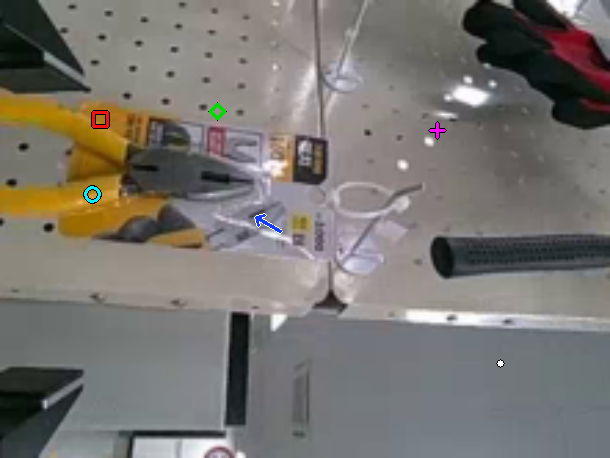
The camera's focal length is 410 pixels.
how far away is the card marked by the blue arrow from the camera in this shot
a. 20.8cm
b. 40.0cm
a
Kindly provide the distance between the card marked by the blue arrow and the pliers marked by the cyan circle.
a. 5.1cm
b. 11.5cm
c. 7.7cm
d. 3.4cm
c
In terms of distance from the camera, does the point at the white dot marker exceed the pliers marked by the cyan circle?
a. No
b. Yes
b
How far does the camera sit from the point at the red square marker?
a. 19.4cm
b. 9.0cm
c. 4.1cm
a
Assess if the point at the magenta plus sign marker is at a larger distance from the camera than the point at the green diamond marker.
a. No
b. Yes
b
